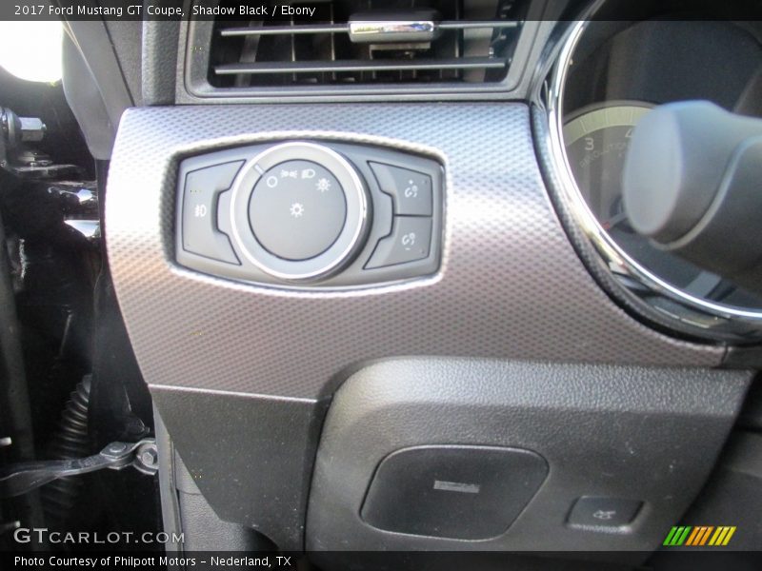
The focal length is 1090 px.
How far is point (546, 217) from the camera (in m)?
0.369
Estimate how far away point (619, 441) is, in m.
0.411
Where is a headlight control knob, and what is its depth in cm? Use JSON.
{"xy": [299, 210], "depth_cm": 37.5}
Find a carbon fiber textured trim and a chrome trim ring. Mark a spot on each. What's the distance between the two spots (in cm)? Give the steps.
Carbon fiber textured trim: at (339, 331), depth ≈ 39.3 cm
Chrome trim ring: at (344, 236), depth ≈ 37.3 cm
Offset across the image ≈ 3.3 cm
Depth offset = 39.3 − 37.3 = 2.0 cm
Total distance = √(offset across the image² + depth offset²) = √(3.3² + 2.0²) = 3.9 cm
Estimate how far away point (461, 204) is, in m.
0.369
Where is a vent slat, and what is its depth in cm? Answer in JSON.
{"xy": [346, 29], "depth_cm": 37.6}
